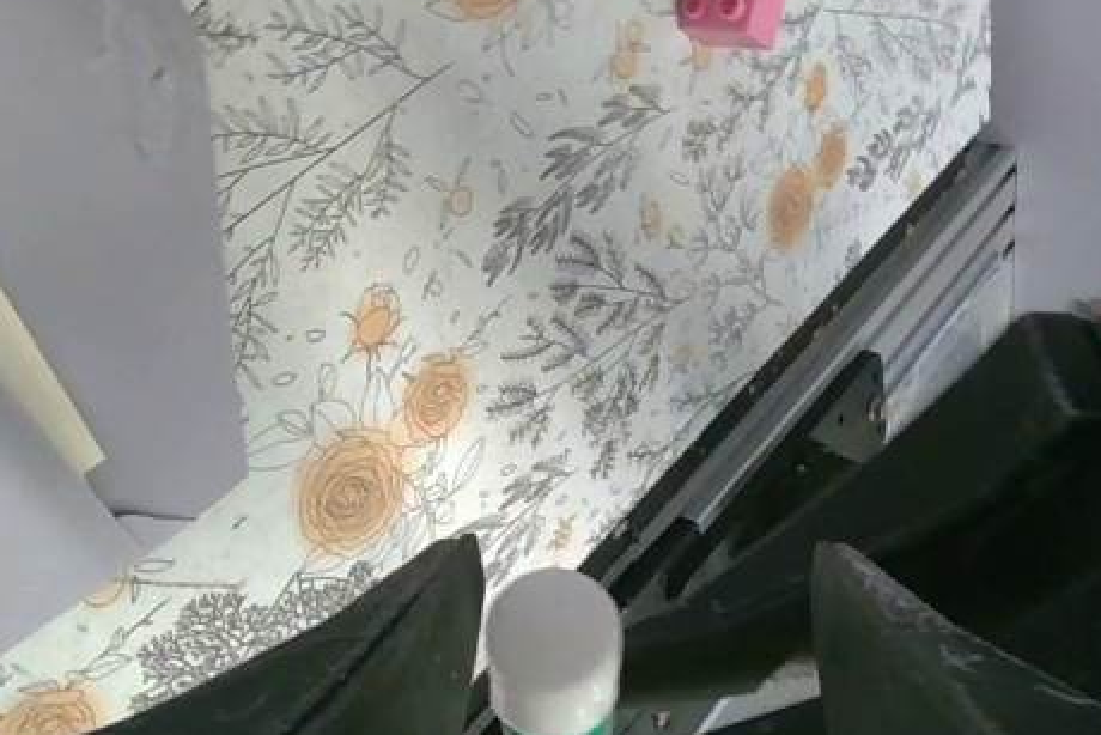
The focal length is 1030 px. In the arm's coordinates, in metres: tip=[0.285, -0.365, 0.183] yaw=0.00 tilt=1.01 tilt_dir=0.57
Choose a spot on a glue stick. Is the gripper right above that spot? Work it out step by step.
Glue stick: pixel (556, 618)
Where the gripper would land: (82, 344)
Error right in the image ≈ -0.007 m (as if seen from straight overhead; perspective puts the point's pixel right of the landing spot)
Error up in the image ≈ -0.011 m
Image right, in the arm's axes = (cos(yaw), sin(yaw)) = (cos(0.00), sin(0.00)) = (1.000, 0.000)
Image up, in the arm's axes = (-sin(yaw), cos(yaw)) = (0.000, 1.000)
Move = error right × image right + error up × image up = -0.007 × (1.000, 0.000) + (-0.011) × (0.000, 1.000) = (-0.007, -0.011) m
Goal = tip + move = (0.285, -0.365) + (-0.007, -0.011) = (0.278, -0.376) m
Length of the move = √((-0.007)² + (-0.011)²) = 0.013 m
Lined up (within 0.02 m)? 0.013 < 0.02, so yes
